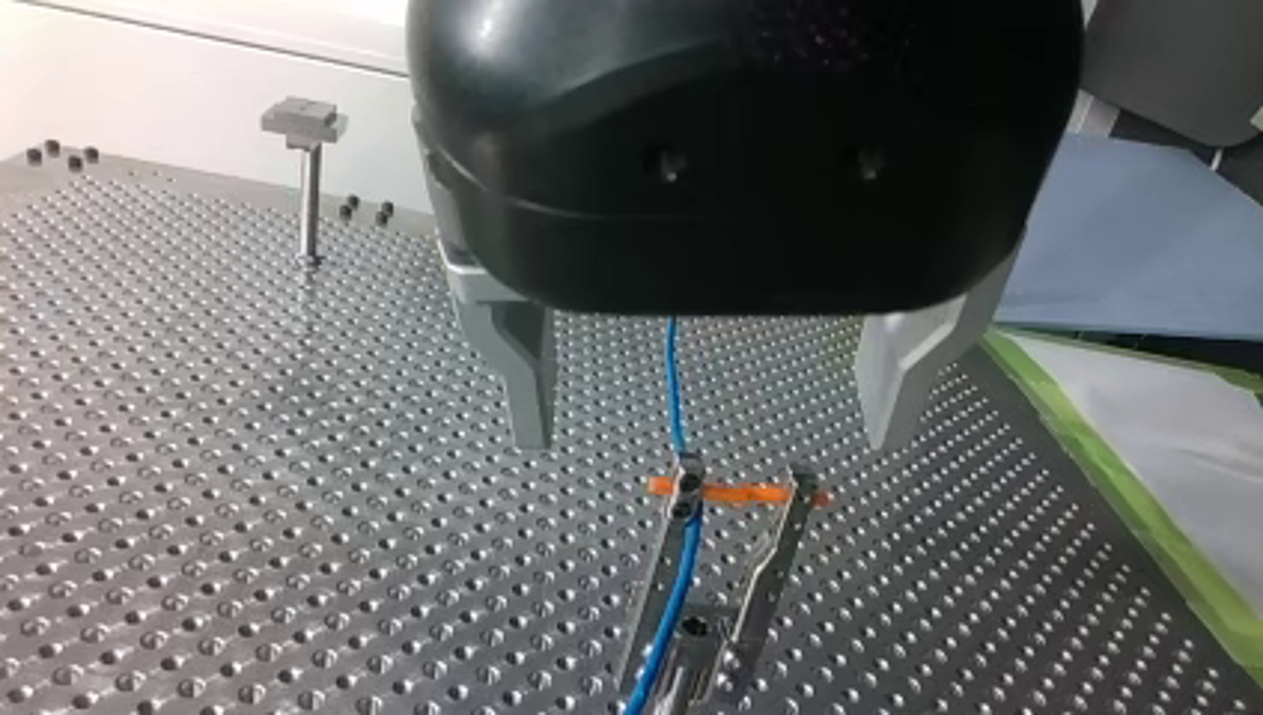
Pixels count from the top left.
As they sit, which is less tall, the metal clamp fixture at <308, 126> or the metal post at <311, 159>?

the metal post

